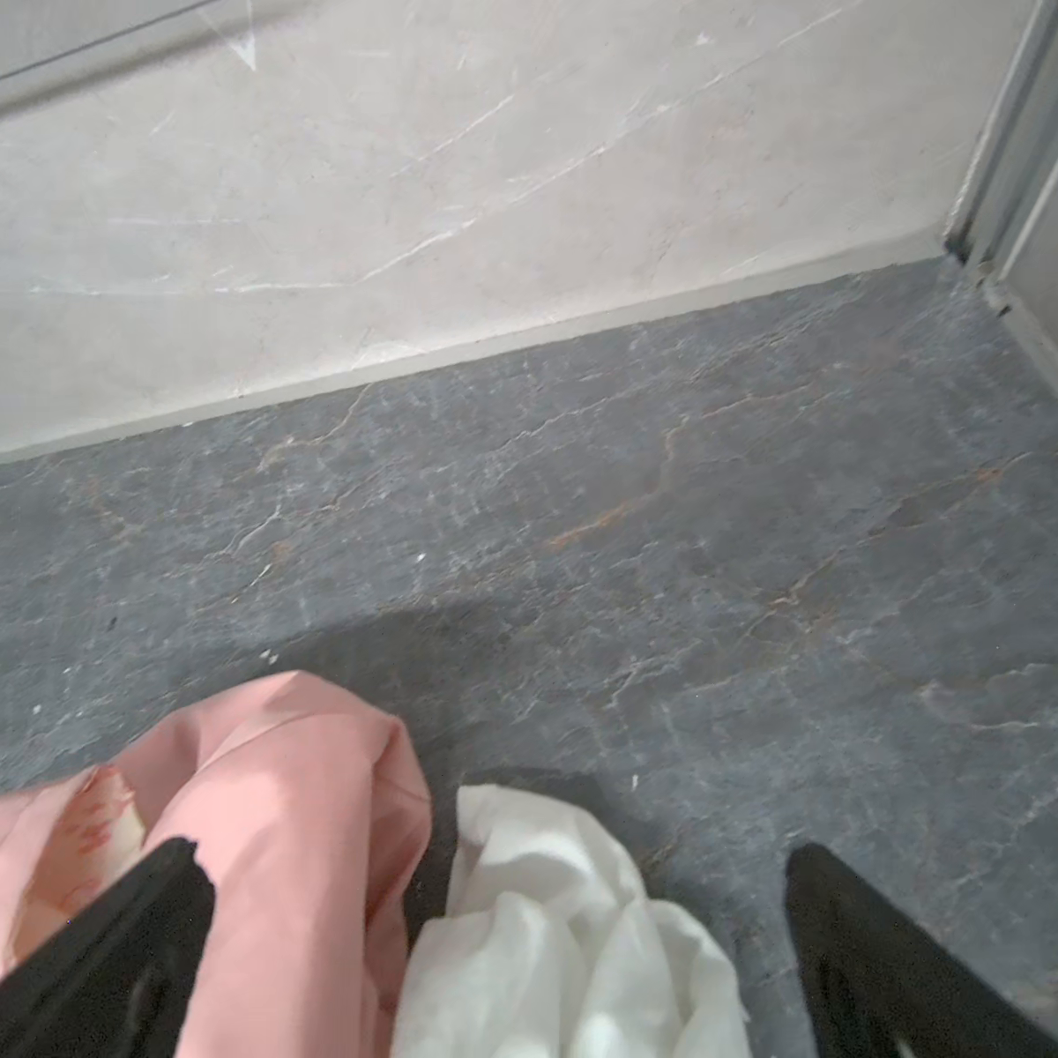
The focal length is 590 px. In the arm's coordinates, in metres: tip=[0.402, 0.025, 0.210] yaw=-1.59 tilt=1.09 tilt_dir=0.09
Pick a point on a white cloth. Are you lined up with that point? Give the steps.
White cloth: pixel (557, 967)
Going straight down, the gripper lands at: (582, 926)
Gap right in the image ≈ -0.009 m
Gap up in the image ≈ -0.012 m
Image right, in the arm's axes = (cos(yaw), sin(yaw)) = (cos(-1.59), sin(-1.59)) = (-0.019, -1.000)
Image up, in the arm's axes = (-sin(yaw), cos(yaw)) = (1.000, -0.019)
Move = gap right × image right + gap up × image up = -0.009 × (-0.019, -1.000) + (-0.012) × (1.000, -0.019) = (-0.012, 0.009) m
New position = tip + move = (0.402, 0.025) + (-0.012, 0.009) = (0.390, 0.034) m
Length of the move = √((-0.012)² + 0.009²) = 0.015 m
Lined up (within 0.02 m)? 0.015 < 0.02, so yes
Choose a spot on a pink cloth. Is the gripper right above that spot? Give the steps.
Pink cloth: pixel (280, 773)
Going straight down, the gripper lands at: (582, 926)
Gap right in the image ≈ -0.095 m
Gap up in the image ≈ 0.041 m
Image right, in the arm's axes = (cos(yaw), sin(yaw)) = (cos(-1.59), sin(-1.59)) = (-0.019, -1.000)
Image up, in the arm's axes = (-sin(yaw), cos(yaw)) = (1.000, -0.019)
Move = gap right × image right + gap up × image up = -0.095 × (-0.019, -1.000) + 0.041 × (1.000, -0.019) = (0.043, 0.094) m
New position = tip + move = (0.402, 0.025) + (0.043, 0.094) = (0.445, 0.119) m
Length of the move = √(0.043² + 0.094²) = 0.103 m
Lined up (within 0.02 m)? 0.103 ≥ 0.02, so no
